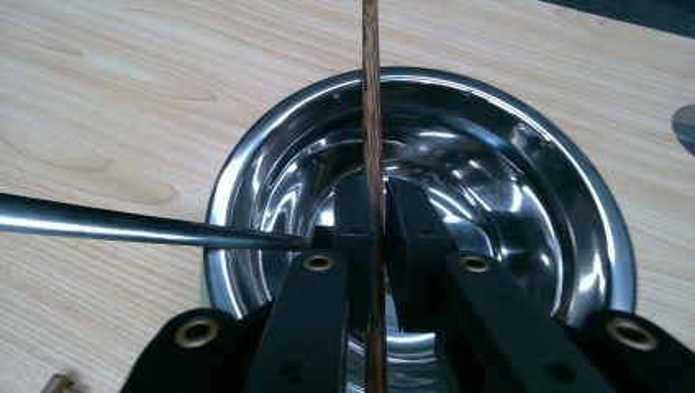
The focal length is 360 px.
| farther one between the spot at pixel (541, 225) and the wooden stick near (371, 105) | spot at pixel (541, 225) |
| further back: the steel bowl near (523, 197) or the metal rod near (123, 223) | steel bowl |
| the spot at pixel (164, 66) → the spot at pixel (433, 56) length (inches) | 6.7 |
